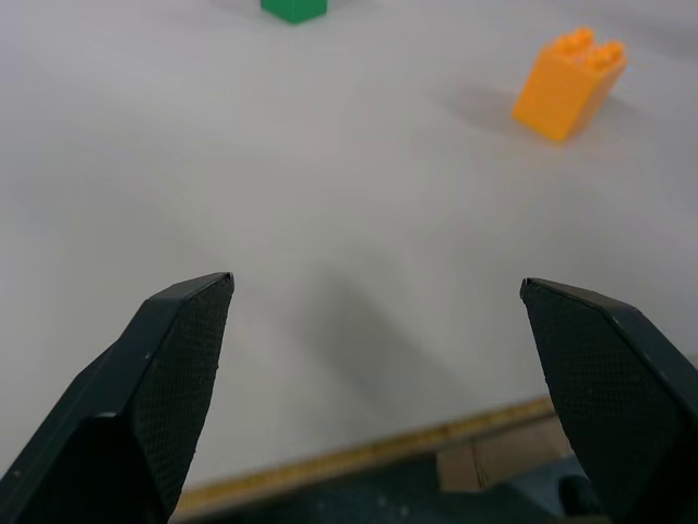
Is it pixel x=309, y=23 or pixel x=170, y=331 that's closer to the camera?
pixel x=170, y=331

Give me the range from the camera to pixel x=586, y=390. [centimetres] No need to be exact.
8 centimetres

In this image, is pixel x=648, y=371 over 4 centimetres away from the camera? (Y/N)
Y

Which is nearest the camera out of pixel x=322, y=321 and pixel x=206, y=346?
pixel x=206, y=346

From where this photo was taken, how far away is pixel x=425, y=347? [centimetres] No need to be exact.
14 centimetres

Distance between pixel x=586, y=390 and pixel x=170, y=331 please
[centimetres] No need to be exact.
7 centimetres

